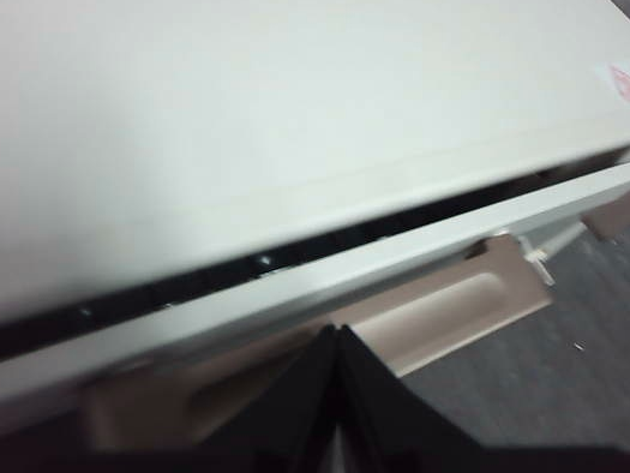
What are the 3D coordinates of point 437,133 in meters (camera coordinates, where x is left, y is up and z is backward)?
(-0.037, 0.031, -0.162)

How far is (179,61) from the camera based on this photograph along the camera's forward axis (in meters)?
0.149

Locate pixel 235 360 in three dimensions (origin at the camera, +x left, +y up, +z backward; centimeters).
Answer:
(1.8, -2.8, -12.4)

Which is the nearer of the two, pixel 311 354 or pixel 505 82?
pixel 311 354

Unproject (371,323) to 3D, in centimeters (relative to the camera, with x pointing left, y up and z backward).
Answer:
(-1.5, -2.2, -14.0)

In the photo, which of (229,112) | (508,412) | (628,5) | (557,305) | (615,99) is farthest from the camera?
(628,5)

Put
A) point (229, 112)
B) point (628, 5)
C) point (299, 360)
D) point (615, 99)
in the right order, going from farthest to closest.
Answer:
1. point (628, 5)
2. point (615, 99)
3. point (229, 112)
4. point (299, 360)

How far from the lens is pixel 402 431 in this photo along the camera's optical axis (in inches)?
3.24

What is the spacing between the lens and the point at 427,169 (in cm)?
15.3

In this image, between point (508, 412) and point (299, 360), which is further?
point (508, 412)

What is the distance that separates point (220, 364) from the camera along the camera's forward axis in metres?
0.122

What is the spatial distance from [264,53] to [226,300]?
78mm

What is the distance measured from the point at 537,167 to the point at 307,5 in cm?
9.1

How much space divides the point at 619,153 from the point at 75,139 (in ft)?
0.602

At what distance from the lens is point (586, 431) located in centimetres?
36.1

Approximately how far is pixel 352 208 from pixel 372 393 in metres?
0.056

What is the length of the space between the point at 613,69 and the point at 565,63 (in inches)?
0.97

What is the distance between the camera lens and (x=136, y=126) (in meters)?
0.133

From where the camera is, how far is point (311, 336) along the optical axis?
0.435 ft

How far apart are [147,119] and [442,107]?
0.089 m

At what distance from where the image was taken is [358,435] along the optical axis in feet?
0.303

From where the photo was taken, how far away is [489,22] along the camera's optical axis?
20.6 cm

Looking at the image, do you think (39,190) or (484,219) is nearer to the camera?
(39,190)
